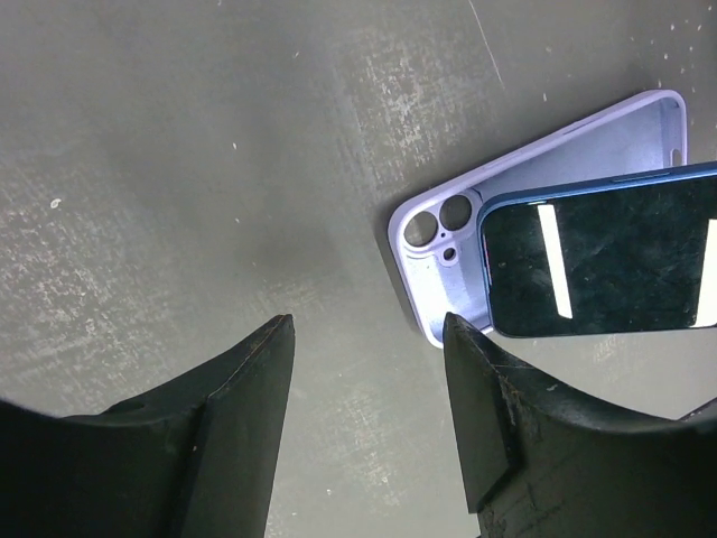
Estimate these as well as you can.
Along the camera's viewing axis, the surface at (242, 98) is one hundred fifty-four millimetres out.
The camera depth at the surface at (601, 226) is one hundred fifty-seven millimetres.
Seen from the camera, of the surface at (250, 36) and the surface at (187, 446) the further one is the surface at (250, 36).
The estimated depth of the surface at (511, 261) from the camera is one hundred sixty-nine millimetres.
Of the surface at (417, 87) and the surface at (286, 339), the one nearer the lens is the surface at (286, 339).
